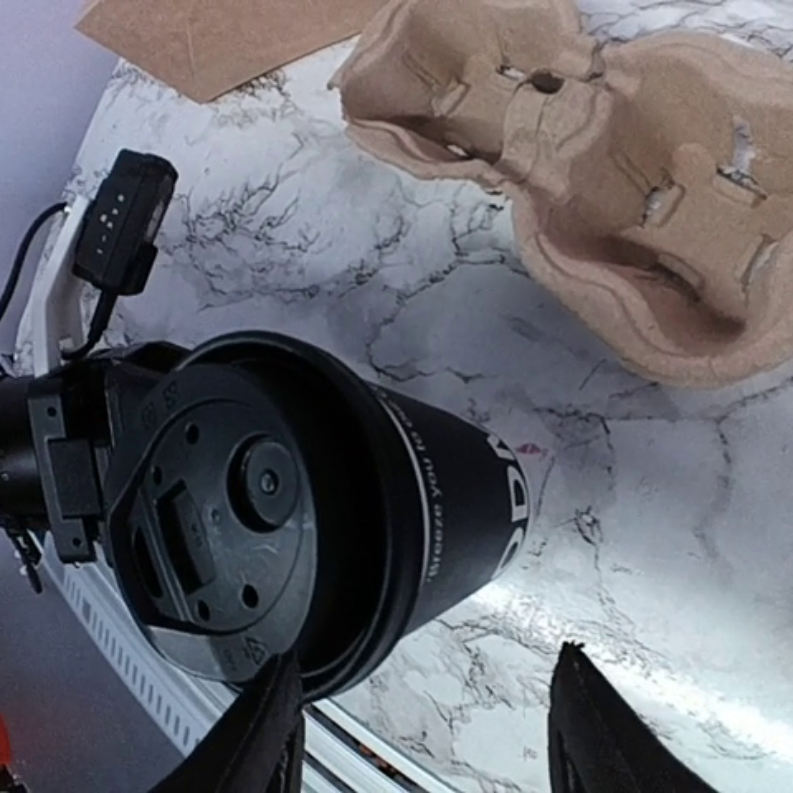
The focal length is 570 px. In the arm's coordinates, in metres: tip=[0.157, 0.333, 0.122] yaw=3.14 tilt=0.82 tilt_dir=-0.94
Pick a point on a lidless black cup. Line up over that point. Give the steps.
Lidless black cup: at (394, 569)
Going straight down, the gripper lands at: (593, 583)
Error right in the picture ~ -0.009 m
Error up in the picture ~ 0.020 m
Picture right, in the arm's axes = (cos(yaw), sin(yaw)) = (cos(3.14), sin(3.14)) = (-1.000, 0.002)
Picture up, in the arm's axes = (-sin(yaw), cos(yaw)) = (-0.002, -1.000)
Move = error right * picture right + error up * picture up = -0.009 * (-1.000, 0.002) + 0.020 * (-0.002, -1.000) = (0.009, -0.020) m
Goal = tip + move = (0.157, 0.333) + (0.009, -0.020) = (0.166, 0.313) m
Distance to move = sqrt(0.009**2 + (-0.020)**2) = 0.022 m
Lined up to begin with (within 0.02 m)? 0.022 >= 0.02, so no
